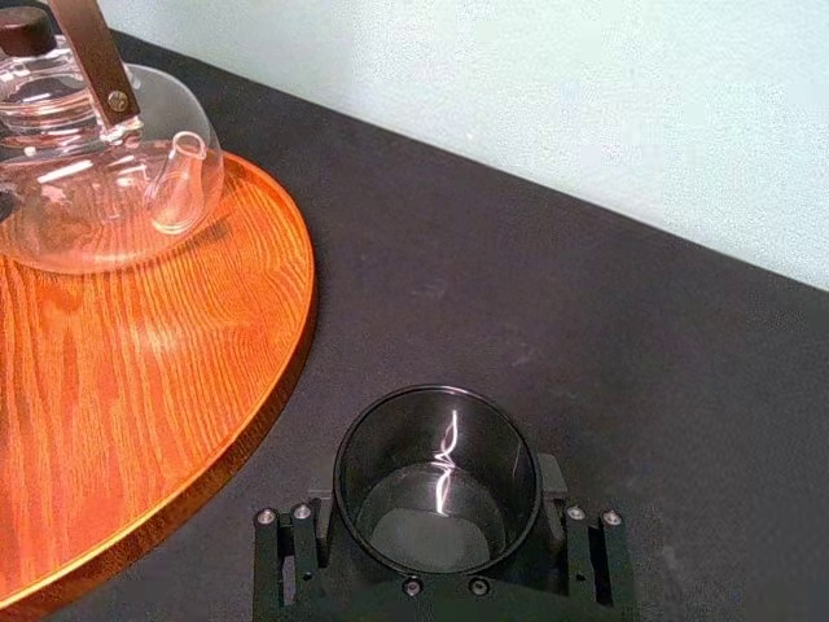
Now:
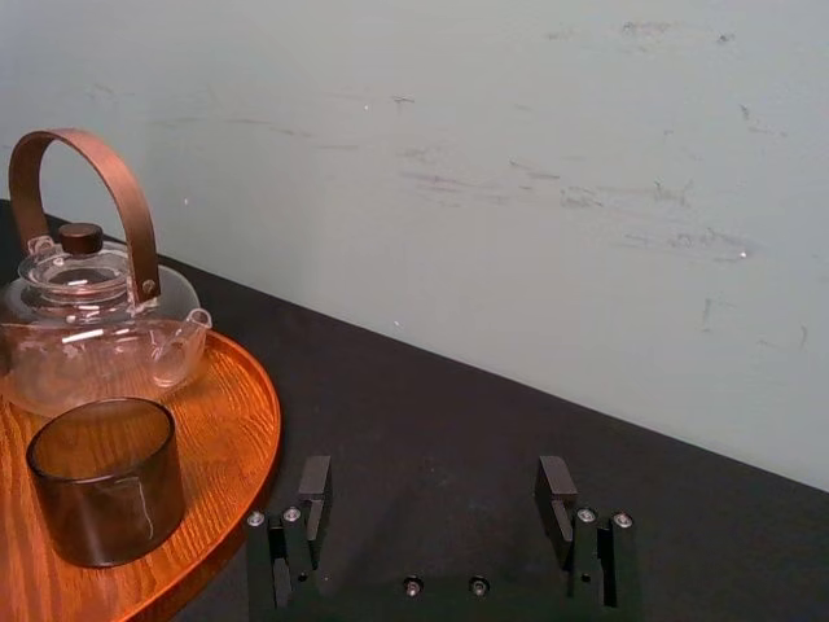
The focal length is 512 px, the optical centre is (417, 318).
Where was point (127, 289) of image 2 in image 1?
[92, 105]
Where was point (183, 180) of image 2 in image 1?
out of view
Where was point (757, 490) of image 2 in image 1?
out of view
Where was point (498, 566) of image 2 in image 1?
[586, 480]
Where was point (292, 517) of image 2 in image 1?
on the gripper
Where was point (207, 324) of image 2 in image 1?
[200, 151]
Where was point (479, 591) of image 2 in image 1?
on the gripper
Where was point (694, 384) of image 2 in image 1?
out of view
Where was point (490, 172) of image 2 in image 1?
out of view
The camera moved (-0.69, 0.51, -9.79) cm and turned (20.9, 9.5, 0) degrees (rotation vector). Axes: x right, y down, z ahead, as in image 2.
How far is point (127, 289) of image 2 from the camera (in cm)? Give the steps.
Same point in image 1: (92, 105)
Lens distortion: small
With the camera's turn undone = (92, 105) rotated by (-20.9, -9.5, 0) degrees = (-7, 290)
Disparity in x = -7 − 127 = -134 px
Pixels from centre = -7 − 417 = -424 px
Depth = (focal length × move right − pixels from centre × move ahead) / disparity = (512 × (-0.69) − (-424) × (-9.79)) / (-134) = (-353.28 − 4150.96) / (-134) = -4504.24 / (-134) = 33.6 cm
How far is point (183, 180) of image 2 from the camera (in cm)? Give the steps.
Same point in image 1: out of view, so can't triangulate
Depth ≈ 57.5 cm
